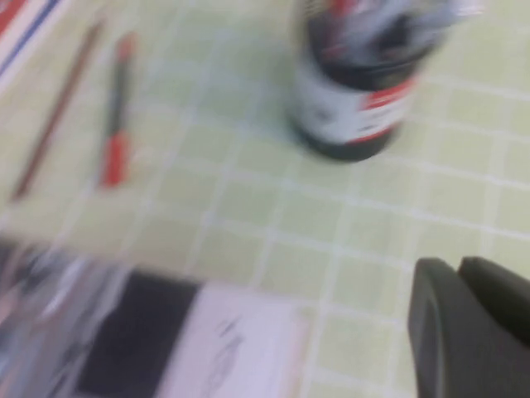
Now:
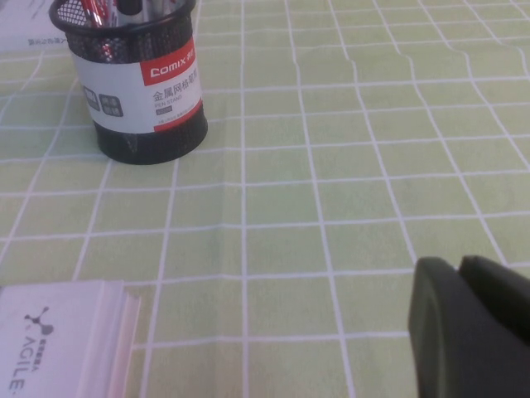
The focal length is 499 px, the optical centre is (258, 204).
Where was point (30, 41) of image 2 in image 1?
out of view
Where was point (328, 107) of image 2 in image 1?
[520, 131]
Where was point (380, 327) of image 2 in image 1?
out of view
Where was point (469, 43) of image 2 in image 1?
out of view
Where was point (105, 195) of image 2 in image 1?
[287, 194]
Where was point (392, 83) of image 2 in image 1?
out of view
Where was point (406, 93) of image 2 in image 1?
out of view
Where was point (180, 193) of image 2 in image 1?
[354, 209]
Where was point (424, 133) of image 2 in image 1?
out of view
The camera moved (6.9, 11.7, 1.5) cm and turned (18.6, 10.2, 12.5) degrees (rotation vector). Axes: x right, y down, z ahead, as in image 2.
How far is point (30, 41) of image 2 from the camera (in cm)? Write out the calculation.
In image 1: out of view, so can't triangulate
Estimated depth ~ 48.5 cm
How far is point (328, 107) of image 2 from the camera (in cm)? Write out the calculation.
In image 1: (520, 131)
Lens distortion: small
Without the rotation = (520, 131) rotated by (-18.6, -10.2, -12.5) degrees = (411, 251)
Parallax in y = 251 - 107 = 144 px
Pixels from centre = 251 - 204 = 47 px
Depth = (focal length * move down - pixels from centre * move ahead) / parallax = (499 * 11.7 - 47 * 1.5) / 144 = (5838.3 - 70.5) / 144 = 5767.8 / 144 = 40.1 cm
